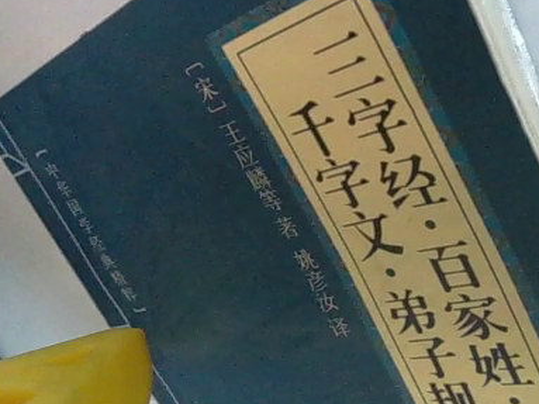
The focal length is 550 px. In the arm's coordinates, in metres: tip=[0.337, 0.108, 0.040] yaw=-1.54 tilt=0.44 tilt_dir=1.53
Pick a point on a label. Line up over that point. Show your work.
Label: at (391, 230)
Going straight down, the gripper lands at: (387, 303)
Error right in the image ≈ 0.000 m
Error up in the image ≈ 0.017 m
Image right, in the arm's axes = (cos(yaw), sin(yaw)) = (cos(-1.54), sin(-1.54)) = (0.031, -1.000)
Image up, in the arm's axes = (-sin(yaw), cos(yaw)) = (1.000, 0.031)
Move = error right · image right + error up · image up = 0.000 · (0.031, -1.000) + 0.017 · (1.000, 0.031) = (0.017, 0.001) m
Goal = tip + move = (0.337, 0.108) + (0.017, 0.001) = (0.354, 0.109) m
Distance to move = √(0.017² + 0.001²) = 0.017 m
Already lined up (within 0.02 m)? 0.017 < 0.02, so yes
